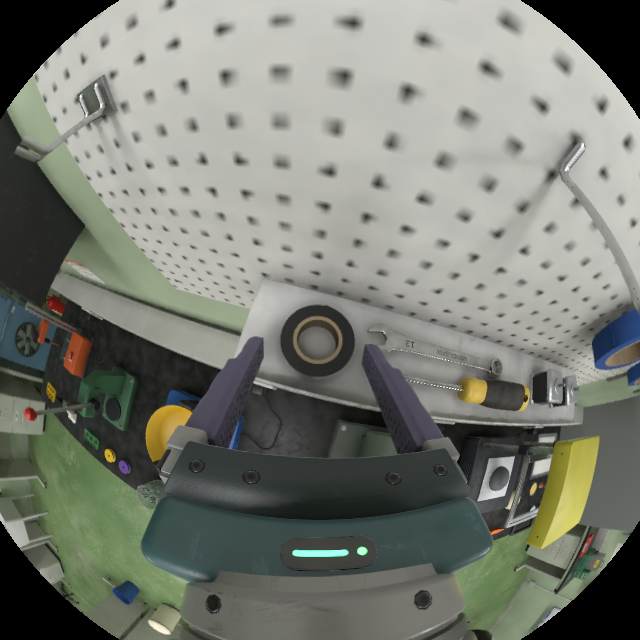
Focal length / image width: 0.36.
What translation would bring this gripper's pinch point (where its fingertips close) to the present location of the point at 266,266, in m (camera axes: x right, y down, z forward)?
(-0.045, -0.072, 0.035)

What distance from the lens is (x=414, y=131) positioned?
0.066m

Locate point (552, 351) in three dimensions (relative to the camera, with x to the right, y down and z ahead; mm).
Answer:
(314, 43, 190)

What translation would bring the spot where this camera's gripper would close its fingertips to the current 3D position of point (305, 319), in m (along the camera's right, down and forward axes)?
(-0.008, -0.023, 0.025)

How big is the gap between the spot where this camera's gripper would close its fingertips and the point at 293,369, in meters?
0.032

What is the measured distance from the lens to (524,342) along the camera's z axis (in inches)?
7.72

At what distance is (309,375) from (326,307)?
2.37 inches

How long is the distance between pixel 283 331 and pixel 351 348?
5.8 cm

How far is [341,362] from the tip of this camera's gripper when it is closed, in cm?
2.9

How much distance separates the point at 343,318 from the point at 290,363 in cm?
5.9

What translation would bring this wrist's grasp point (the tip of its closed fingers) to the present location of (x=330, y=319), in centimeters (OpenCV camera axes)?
(1.4, -2.3, 2.7)

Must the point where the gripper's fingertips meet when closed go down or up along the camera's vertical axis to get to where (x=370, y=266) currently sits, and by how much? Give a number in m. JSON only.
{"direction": "up", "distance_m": 0.063}

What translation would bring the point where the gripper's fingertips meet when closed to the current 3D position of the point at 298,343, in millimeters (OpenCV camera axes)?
(-15, -2, 37)

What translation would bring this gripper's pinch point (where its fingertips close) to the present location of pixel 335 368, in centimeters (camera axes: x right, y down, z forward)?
(1.7, 1.6, 1.3)

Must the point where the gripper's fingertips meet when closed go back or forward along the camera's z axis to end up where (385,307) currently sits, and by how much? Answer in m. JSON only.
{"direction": "forward", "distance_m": 0.052}

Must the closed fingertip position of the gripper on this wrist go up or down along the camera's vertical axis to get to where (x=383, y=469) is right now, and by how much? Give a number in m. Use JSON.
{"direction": "down", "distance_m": 0.018}

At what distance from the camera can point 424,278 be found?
159 mm

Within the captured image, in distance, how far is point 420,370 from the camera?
20.3 cm

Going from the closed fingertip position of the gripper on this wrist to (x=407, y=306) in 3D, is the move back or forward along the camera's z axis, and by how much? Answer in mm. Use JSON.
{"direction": "forward", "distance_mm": 39}

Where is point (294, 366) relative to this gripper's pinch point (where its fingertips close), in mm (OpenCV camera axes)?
(-16, 14, 11)
